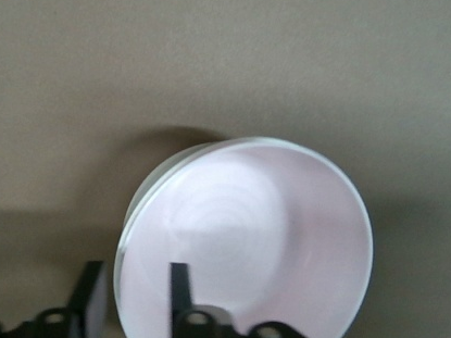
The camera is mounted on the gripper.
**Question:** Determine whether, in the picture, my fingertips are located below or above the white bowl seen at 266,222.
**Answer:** below

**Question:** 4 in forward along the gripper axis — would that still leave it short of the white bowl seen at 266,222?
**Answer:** no

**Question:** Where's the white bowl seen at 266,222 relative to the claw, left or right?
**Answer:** right

